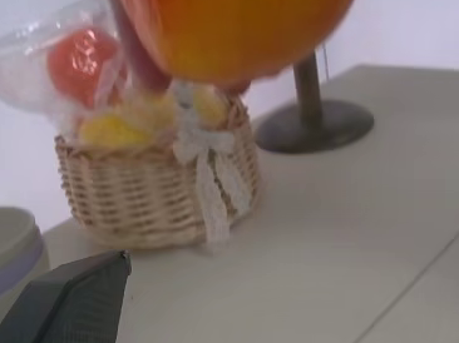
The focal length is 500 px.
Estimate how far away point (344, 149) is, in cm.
60.5
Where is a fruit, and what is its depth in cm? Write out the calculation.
Pixel: (79, 56)
Opposite edges: (65, 94), (94, 28)
Apparent size = √((94 − 65)² + (94 − 28)²) = 72 px
Real size ≈ 6.2 cm
Distance from the camera = focal length × real size ÷ apparent size = 500 × 6.2 ÷ 72 = 43.1 cm
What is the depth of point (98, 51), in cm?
42.4
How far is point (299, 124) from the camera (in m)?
0.67
